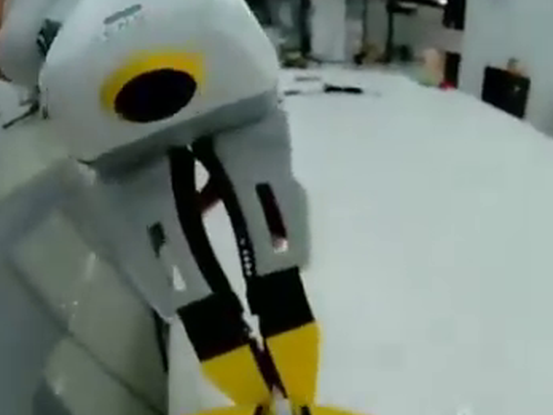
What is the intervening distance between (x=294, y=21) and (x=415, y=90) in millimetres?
3815

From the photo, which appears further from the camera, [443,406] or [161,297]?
[443,406]

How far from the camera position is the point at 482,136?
73.9 centimetres

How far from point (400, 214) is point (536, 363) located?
0.26 m

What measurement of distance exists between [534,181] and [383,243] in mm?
427

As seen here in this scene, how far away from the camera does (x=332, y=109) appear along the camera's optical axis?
89.5 centimetres

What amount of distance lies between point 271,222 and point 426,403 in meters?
0.20

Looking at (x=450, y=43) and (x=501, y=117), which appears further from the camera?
(x=450, y=43)

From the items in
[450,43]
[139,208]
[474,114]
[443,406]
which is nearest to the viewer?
[139,208]

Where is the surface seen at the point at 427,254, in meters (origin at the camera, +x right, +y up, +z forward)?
(0.174, -0.051, 0.358)

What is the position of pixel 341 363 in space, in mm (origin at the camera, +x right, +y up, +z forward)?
(53, -124, 247)

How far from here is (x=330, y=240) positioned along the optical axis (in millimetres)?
389

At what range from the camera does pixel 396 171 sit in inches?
21.57

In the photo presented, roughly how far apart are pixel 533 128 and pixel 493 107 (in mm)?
224

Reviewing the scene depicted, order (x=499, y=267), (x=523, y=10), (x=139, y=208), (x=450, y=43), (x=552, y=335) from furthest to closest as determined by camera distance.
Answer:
(x=450, y=43), (x=523, y=10), (x=499, y=267), (x=552, y=335), (x=139, y=208)

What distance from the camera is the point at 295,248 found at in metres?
0.13

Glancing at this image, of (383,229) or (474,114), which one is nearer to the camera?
(383,229)

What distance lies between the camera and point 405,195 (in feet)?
1.56

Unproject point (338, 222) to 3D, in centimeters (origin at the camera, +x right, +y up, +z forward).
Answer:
(7.8, -1.9, 41.9)

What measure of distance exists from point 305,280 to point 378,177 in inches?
10.39

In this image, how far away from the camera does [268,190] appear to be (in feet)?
0.42

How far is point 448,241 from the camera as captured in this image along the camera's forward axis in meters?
0.38

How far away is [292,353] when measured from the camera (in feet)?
0.40
